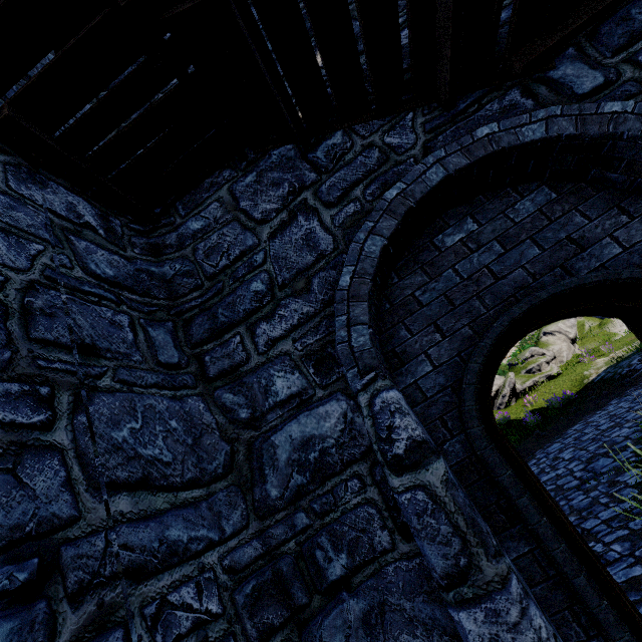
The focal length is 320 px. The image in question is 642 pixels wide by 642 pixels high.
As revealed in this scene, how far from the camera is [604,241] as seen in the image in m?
2.86

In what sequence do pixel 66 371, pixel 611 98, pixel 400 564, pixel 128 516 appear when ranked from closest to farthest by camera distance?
pixel 128 516 → pixel 66 371 → pixel 400 564 → pixel 611 98

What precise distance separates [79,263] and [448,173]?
130 inches

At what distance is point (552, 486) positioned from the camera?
702 centimetres

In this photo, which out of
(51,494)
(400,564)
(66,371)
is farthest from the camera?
(400,564)

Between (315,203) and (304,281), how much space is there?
2.89 feet

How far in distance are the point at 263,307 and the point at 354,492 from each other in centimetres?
185

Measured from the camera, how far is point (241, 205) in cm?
370

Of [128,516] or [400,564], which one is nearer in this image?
[128,516]

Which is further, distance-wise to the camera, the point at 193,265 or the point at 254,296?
the point at 193,265

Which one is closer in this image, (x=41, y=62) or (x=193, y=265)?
(x=193, y=265)

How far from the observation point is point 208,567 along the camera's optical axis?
207 cm

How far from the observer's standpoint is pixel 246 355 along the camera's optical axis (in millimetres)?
3148

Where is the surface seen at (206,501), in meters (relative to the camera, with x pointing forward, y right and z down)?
(2.39, -0.85, 1.34)

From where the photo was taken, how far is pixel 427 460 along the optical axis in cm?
221

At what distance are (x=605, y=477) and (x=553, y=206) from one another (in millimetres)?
6059

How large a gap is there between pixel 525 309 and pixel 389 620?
8.51 feet

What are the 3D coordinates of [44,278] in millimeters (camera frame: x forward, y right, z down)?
(2309, -1988, -307)

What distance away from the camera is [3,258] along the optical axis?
6.93 feet

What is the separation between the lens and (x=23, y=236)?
2.37 meters

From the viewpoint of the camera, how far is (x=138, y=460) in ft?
6.88

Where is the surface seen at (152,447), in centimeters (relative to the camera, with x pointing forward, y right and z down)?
(225, -118, 89)

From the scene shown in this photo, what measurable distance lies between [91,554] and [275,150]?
386 cm
